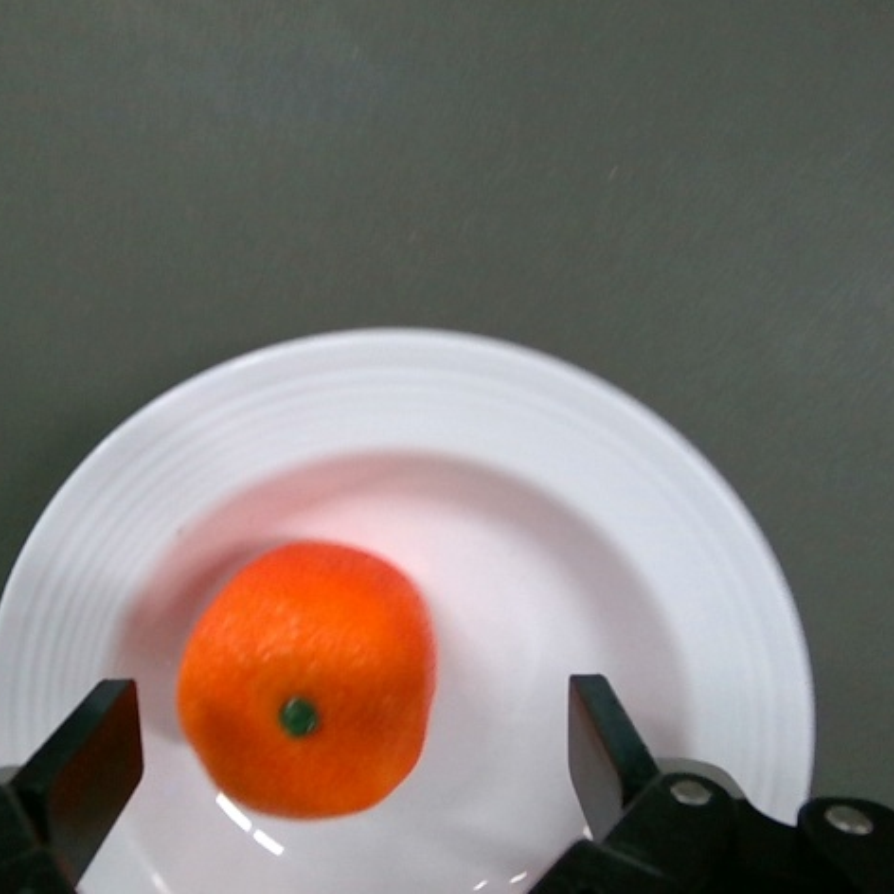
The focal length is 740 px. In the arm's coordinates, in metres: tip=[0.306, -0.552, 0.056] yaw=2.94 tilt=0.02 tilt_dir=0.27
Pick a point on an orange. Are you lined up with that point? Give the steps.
Orange: at (307, 671)
Where the gripper would land: (359, 713)
Gap right in the picture ~ -0.011 m
Gap up in the picture ~ 0.010 m
Picture right, in the arm's axes = (cos(yaw), sin(yaw)) = (cos(2.94), sin(2.94)) = (-0.980, 0.200)
Picture up, in the arm's axes = (-sin(yaw), cos(yaw)) = (-0.200, -0.980)
Move = gap right * picture right + gap up * picture up = -0.011 * (-0.980, 0.200) + 0.010 * (-0.200, -0.980) = (0.009, -0.012) m
New position = tip + move = (0.306, -0.552) + (0.009, -0.012) = (0.315, -0.564) m
Distance to move = sqrt(0.009**2 + (-0.012)**2) = 0.015 m
Lined up (within 0.02 m)? 0.015 < 0.02, so yes
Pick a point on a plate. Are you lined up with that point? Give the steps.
Plate: at (572, 542)
Where the gripper would land: (359, 713)
Gap right in the picture ~ 0.056 m
Gap up in the picture ~ 0.032 m
Picture right, in the arm's axes = (cos(yaw), sin(yaw)) = (cos(2.94), sin(2.94)) = (-0.980, 0.200)
Picture up, in the arm's axes = (-sin(yaw), cos(yaw)) = (-0.200, -0.980)
Move = gap right * picture right + gap up * picture up = 0.056 * (-0.980, 0.200) + 0.032 * (-0.200, -0.980) = (-0.061, -0.020) m
New position = tip + move = (0.306, -0.552) + (-0.061, -0.020) = (0.245, -0.572) m
Distance to move = sqrt((-0.061)**2 + (-0.020)**2) = 0.064 m
Lined up (within 0.02 m)? 0.064 >= 0.02, so no
